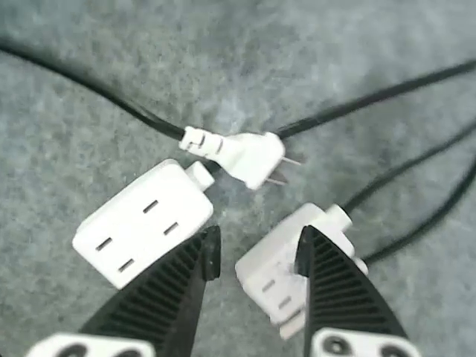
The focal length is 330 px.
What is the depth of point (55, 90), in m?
0.130
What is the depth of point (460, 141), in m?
0.170
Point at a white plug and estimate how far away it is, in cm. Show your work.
Position in the image: (162, 208)
Edge pixels: (90, 262), (209, 173)
Size in the image = √((209 - 90)² + (262 - 173)²) = 149 px
True size ≈ 5.7 cm
Depth = focal length · true size / size in the image = 330 · 5.7 / 149 = 12.6 cm
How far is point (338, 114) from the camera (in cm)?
15.4
